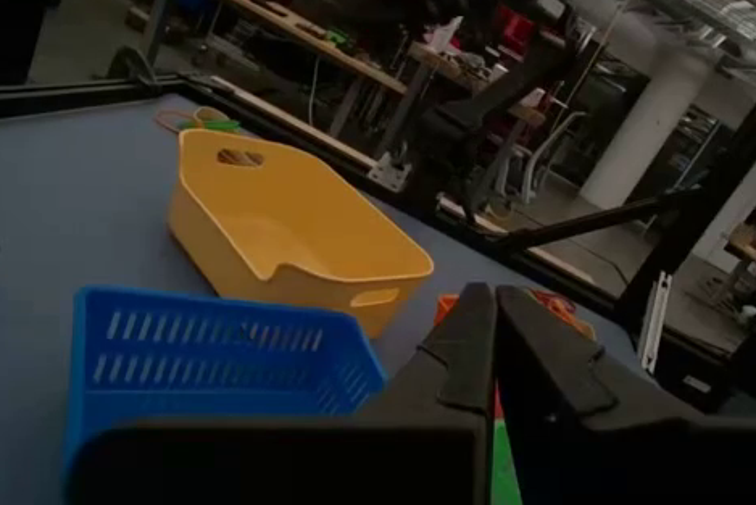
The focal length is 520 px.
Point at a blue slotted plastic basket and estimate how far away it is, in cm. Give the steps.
Position in the image: (223, 365)
Opposite edges: (70, 380), (355, 321)
Span in the image = √((355 - 70)² + (380 - 321)²) = 291 px
True span ≈ 16.0 cm
Distance = focal length · true span / span in the image = 520 · 16.0 / 291 = 28.6 cm
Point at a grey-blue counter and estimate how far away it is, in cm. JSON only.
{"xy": [28, 200], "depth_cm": 37.3}
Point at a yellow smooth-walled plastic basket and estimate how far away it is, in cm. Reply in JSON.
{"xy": [294, 233], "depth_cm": 51.6}
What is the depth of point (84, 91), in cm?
54.4
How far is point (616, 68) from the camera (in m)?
4.415
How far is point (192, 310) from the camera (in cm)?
28.4
